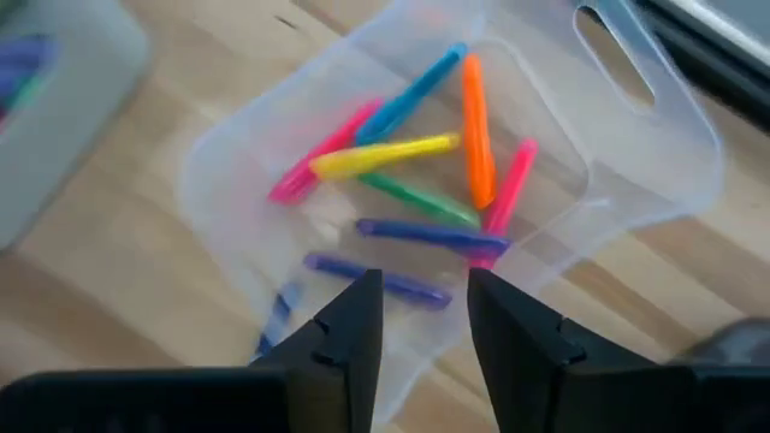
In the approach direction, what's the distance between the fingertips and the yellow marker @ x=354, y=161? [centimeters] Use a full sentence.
Along the tool axis, the yellow marker @ x=354, y=161 sits beyond the tool tip by 11.1 cm.
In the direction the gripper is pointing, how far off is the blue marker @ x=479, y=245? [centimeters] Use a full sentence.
The blue marker @ x=479, y=245 lies ahead of the gripper tips, along the gripper axis, by 10.3 cm.
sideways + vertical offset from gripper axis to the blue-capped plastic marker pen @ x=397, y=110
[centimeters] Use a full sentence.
The in-plane displacement from the gripper axis to the blue-capped plastic marker pen @ x=397, y=110 amounts to 0.7 cm to the left and 3.5 cm up.
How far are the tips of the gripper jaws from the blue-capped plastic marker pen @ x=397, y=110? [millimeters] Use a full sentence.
The gap between the jaw tips and the blue-capped plastic marker pen @ x=397, y=110 is about 135 mm.
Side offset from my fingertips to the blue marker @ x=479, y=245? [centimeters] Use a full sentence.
Lining my fingers up with the blue marker @ x=479, y=245 takes a sideways move of 3.9 cm to the right.
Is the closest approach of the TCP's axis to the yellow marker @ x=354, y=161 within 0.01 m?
nope
